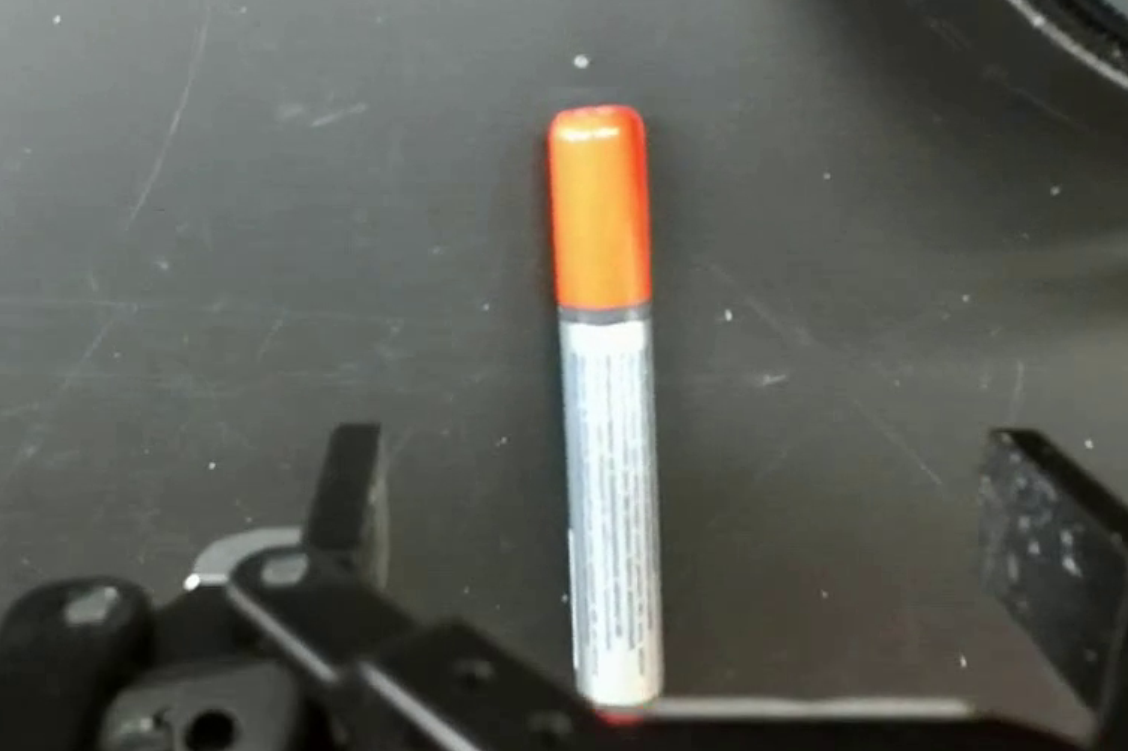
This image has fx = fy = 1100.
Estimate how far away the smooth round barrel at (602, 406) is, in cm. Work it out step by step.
Physical span ≈ 1.8 cm
Opposite edges: (562, 409), (652, 404)
Span in the image = sqrt((652 - 562)^2 + (409 - 404)^2) = 90 px
Depth = focal length * physical span / span in the image = 1100 * 1.8 / 90 = 22.0 cm
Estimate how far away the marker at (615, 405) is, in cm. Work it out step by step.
Physical span ≈ 1.8 cm
Opposite edges: (563, 408), (654, 404)
Span in the image = sqrt((654 - 563)^2 + (408 - 404)^2) = 91 px
Depth = focal length * physical span / span in the image = 1100 * 1.8 / 91 = 21.8 cm
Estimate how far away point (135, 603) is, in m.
0.11
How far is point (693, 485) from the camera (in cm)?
23.7
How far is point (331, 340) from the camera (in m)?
0.22
